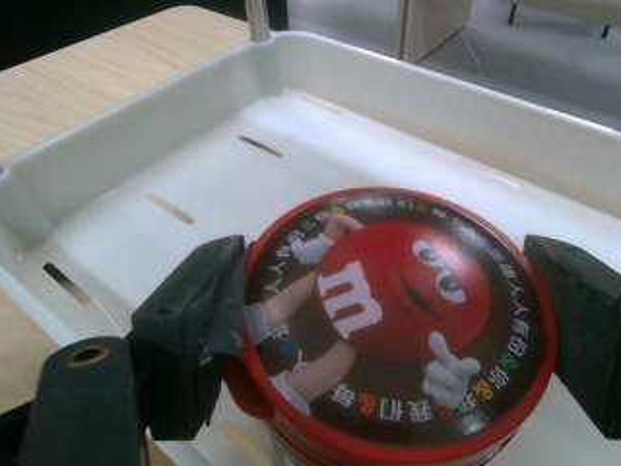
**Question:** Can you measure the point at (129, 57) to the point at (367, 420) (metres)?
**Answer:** 0.444 metres.

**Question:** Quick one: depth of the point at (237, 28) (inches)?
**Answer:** 18.2 inches.

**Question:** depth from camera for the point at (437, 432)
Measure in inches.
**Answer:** 2.6 inches.

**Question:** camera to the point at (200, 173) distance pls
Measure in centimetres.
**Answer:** 23.3 centimetres.

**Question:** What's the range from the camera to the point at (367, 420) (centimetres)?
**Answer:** 6.7 centimetres.

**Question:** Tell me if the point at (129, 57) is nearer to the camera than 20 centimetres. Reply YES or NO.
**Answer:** NO.

